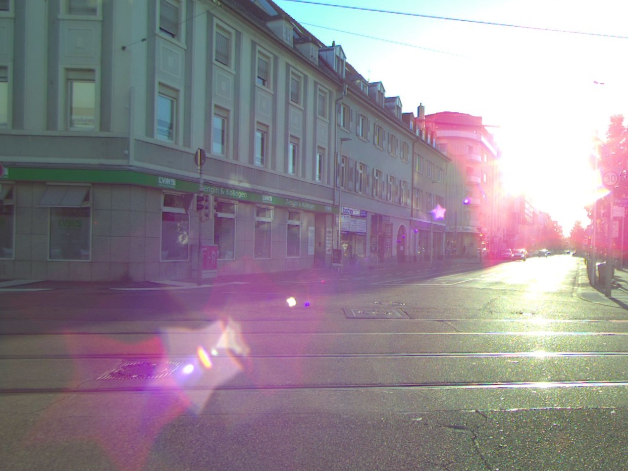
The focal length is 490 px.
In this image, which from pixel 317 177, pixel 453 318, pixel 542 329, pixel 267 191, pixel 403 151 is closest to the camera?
pixel 542 329

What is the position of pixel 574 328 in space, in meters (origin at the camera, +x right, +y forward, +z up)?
(4.37, 7.67, -1.49)

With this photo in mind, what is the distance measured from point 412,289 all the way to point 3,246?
14.0 m

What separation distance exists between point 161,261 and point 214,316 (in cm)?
1097

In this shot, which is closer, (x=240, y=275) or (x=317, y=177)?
(x=240, y=275)

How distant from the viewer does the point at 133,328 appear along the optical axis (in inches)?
305

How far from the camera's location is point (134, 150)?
59.6 ft

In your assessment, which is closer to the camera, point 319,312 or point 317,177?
point 319,312

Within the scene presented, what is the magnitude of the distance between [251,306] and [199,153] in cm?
893

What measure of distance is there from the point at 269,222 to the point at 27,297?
1406 cm

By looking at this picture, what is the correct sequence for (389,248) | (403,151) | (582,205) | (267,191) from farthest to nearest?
1. (403,151)
2. (389,248)
3. (582,205)
4. (267,191)

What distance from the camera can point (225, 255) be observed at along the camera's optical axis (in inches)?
874

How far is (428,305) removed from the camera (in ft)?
34.7

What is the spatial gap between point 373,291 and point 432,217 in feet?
127

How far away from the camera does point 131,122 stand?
18.0 meters

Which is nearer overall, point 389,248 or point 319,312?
point 319,312

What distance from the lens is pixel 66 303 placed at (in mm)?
10710

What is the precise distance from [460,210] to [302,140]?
47192mm

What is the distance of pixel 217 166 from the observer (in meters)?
21.8

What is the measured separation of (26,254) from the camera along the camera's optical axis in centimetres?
1810

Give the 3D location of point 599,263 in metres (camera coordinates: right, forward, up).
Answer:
(16.81, 26.83, -1.60)

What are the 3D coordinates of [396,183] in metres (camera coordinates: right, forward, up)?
(7.13, 41.32, 4.31)

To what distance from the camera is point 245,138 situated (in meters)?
23.4
